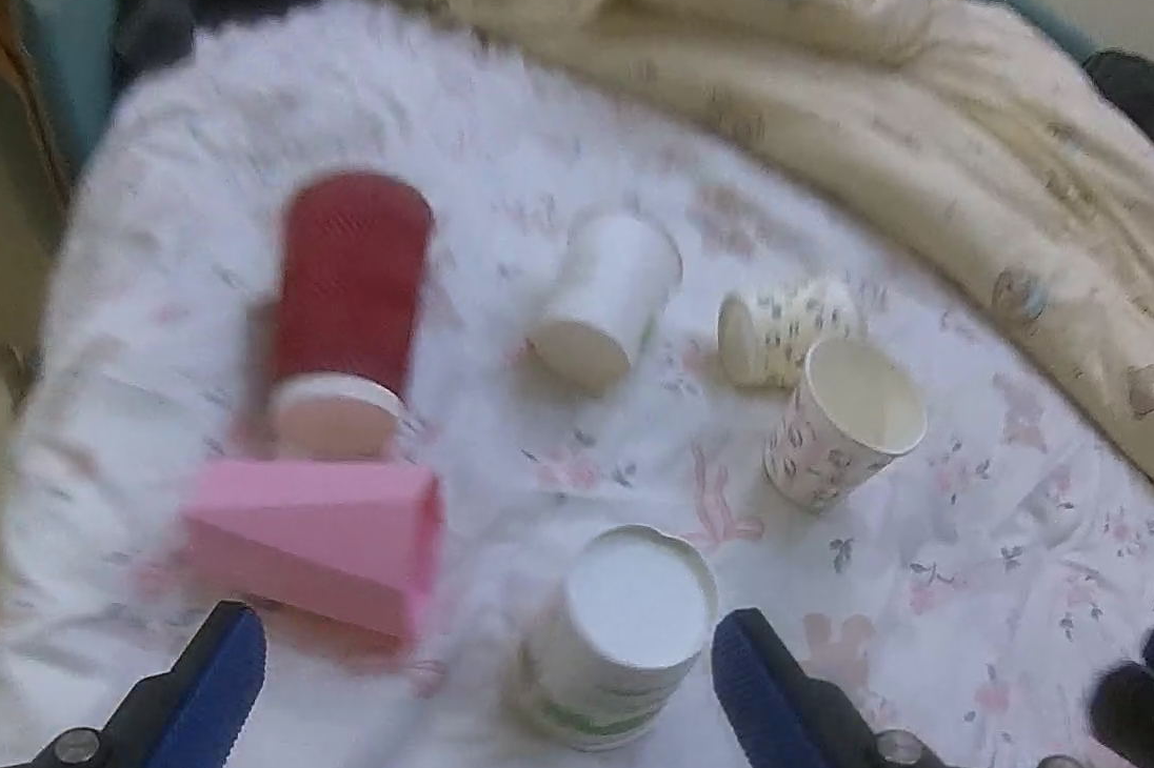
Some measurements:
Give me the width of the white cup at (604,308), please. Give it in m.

roughly 0.056 m

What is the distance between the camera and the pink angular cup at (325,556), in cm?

roughly 22.4 cm

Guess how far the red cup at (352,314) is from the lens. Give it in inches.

roughly 11.3 in

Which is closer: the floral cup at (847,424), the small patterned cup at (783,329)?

the floral cup

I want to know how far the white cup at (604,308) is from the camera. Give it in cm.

roughly 30.8 cm

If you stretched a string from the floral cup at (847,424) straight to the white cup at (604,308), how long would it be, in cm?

roughly 13.1 cm

